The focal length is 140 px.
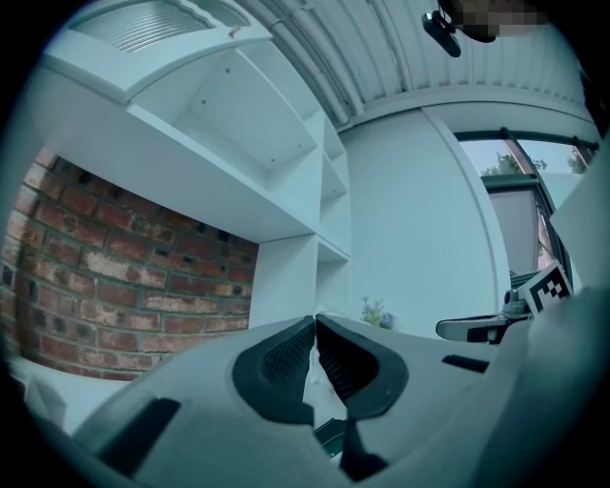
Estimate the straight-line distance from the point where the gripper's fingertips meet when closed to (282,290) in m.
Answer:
0.275

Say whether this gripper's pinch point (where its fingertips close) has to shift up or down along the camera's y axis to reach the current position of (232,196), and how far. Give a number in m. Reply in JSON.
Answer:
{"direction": "up", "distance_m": 0.135}

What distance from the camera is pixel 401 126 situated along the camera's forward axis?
0.971 m

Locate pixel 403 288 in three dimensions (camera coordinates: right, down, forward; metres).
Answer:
(0.502, 0.234, 0.666)

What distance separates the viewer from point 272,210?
0.868ft

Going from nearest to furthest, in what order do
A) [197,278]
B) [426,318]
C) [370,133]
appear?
[197,278] → [426,318] → [370,133]

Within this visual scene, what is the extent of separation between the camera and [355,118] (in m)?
1.061

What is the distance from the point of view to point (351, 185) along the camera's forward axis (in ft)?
3.469

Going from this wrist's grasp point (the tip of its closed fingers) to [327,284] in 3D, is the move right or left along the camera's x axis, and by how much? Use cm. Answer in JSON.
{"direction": "right", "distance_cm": 6.8}

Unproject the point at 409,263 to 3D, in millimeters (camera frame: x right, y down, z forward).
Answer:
(544, 105, 686)

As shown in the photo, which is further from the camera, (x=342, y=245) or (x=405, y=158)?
(x=405, y=158)

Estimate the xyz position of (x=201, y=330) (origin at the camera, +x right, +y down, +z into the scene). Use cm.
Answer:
(-32.2, 25.9, 33.5)

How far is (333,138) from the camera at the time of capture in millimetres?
682

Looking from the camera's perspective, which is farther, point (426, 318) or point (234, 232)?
point (426, 318)

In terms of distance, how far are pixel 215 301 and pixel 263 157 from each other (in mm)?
539

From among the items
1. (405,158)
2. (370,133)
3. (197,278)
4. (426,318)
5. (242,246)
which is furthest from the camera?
(370,133)

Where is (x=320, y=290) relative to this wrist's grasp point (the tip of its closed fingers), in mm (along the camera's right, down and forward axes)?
(41, 138, 470)

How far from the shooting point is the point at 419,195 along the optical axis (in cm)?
75.0

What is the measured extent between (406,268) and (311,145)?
29.33 inches

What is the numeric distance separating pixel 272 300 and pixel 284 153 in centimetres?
50.2

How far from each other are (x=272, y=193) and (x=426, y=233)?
0.822 metres

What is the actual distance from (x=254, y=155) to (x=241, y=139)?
0.265 ft

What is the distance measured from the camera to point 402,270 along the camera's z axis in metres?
0.696

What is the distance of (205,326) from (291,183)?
53.1 centimetres

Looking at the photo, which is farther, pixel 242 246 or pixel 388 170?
pixel 388 170

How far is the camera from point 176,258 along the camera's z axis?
12.32 inches

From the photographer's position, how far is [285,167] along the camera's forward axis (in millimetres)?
503
